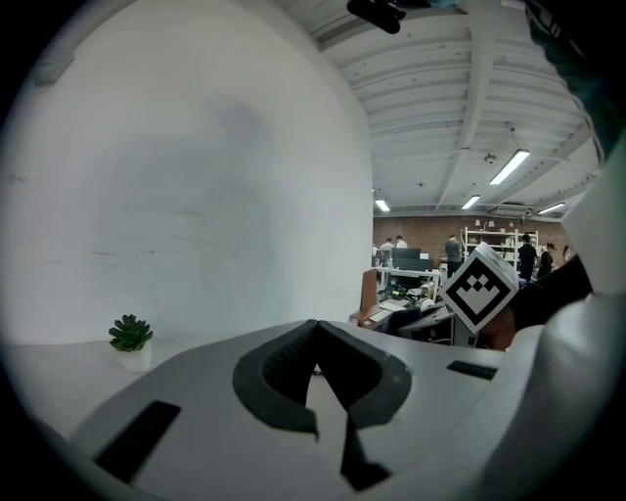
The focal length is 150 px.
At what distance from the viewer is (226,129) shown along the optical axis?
0.300 meters

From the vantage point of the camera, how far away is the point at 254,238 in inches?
16.08

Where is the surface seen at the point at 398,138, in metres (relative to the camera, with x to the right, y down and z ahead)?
(1.234, -1.614, 1.702)

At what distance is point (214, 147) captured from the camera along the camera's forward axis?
0.942ft

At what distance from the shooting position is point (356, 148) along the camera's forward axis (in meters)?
1.063

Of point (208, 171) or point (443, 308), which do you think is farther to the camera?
point (208, 171)

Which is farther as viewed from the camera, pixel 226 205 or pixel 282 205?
pixel 282 205

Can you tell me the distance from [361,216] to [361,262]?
37.3 centimetres

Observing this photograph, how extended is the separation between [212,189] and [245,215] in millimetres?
109

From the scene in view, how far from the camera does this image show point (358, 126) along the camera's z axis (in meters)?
1.130

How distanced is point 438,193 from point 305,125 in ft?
14.989

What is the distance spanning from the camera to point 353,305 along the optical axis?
1.081 meters

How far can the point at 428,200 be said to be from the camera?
3.833m

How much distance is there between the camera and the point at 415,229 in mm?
4271

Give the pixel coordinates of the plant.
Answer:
(129, 335)

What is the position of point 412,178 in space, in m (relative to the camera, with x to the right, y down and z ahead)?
(2.261, -1.609, 2.872)

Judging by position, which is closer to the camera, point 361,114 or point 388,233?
point 361,114

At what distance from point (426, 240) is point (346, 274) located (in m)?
4.654
